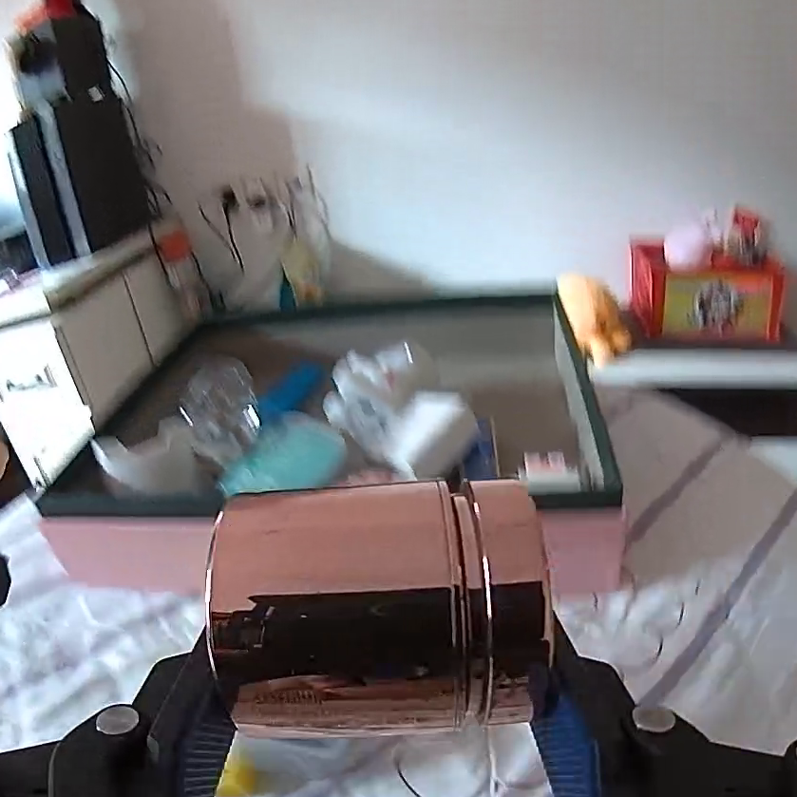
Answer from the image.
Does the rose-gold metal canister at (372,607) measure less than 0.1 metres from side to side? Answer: Yes.
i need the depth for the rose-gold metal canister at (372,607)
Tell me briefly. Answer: About 0.089 metres.
